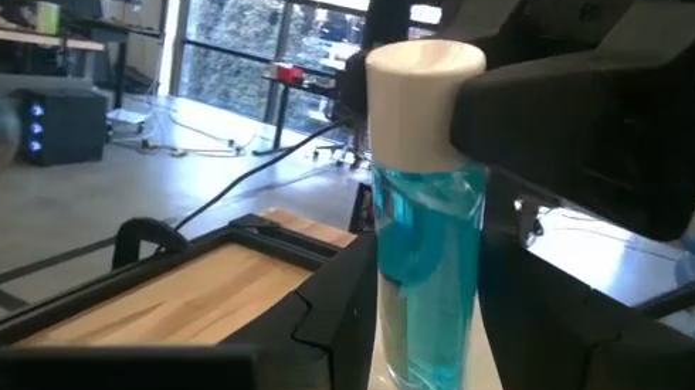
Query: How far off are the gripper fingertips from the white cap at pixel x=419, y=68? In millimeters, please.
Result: 46
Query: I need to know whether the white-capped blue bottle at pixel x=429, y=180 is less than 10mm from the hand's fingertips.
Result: no
